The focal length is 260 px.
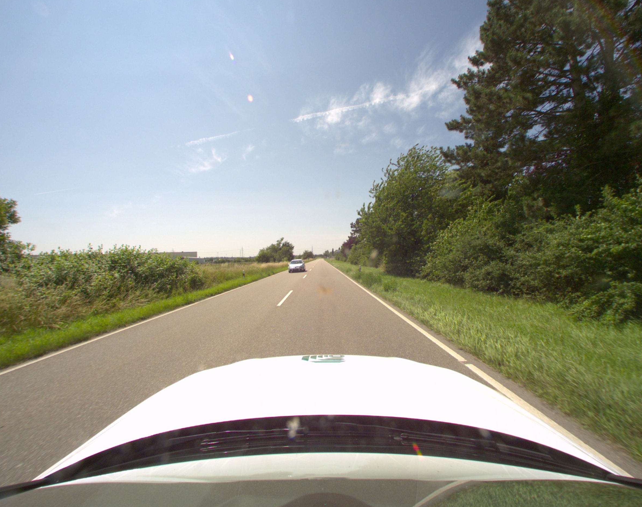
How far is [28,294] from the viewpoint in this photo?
692 centimetres

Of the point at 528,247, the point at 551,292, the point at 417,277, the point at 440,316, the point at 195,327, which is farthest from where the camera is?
the point at 417,277

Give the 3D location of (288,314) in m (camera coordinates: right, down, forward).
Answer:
(-0.90, 1.65, 7.23)

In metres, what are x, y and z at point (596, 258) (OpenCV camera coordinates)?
(6.60, 0.11, 6.34)

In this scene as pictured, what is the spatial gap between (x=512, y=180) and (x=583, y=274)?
23.2 feet

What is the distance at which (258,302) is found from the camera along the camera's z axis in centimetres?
940

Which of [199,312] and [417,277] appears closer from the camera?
[199,312]

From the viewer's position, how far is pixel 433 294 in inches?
395

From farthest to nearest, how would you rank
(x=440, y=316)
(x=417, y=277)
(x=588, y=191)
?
1. (x=417, y=277)
2. (x=588, y=191)
3. (x=440, y=316)

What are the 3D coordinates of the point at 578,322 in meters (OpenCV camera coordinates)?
(5.70, 1.51, 5.85)

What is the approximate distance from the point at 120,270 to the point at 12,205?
6960 millimetres

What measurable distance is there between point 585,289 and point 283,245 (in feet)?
212

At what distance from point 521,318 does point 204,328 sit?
731 cm

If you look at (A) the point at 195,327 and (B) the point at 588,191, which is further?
(B) the point at 588,191

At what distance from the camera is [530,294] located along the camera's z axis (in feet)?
27.0

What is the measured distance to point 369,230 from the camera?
2464 cm

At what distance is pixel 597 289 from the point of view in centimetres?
625

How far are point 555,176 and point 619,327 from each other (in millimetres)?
7715

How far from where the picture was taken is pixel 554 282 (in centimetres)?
837

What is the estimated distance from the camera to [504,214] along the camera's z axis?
11749mm

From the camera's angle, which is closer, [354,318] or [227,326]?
[227,326]

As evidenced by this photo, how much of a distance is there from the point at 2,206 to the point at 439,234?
2156 cm

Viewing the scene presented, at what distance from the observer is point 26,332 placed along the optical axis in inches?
238
